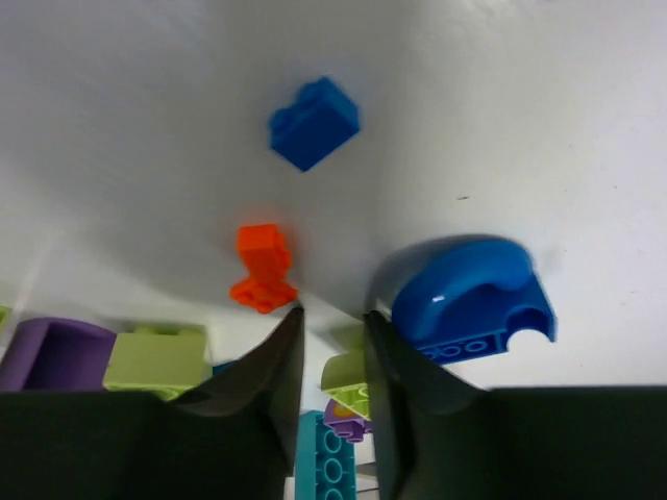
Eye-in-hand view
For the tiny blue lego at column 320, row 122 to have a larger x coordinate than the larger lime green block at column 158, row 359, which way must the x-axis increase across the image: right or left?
Right.
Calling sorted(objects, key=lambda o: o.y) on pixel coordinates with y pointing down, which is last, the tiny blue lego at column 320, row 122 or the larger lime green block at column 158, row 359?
The larger lime green block.
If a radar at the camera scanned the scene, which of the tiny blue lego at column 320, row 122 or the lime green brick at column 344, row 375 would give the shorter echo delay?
The tiny blue lego.
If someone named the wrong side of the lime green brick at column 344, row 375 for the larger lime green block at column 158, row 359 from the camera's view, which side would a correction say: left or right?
Left.
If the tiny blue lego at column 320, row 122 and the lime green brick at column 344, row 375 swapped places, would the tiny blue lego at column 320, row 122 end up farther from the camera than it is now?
Yes.
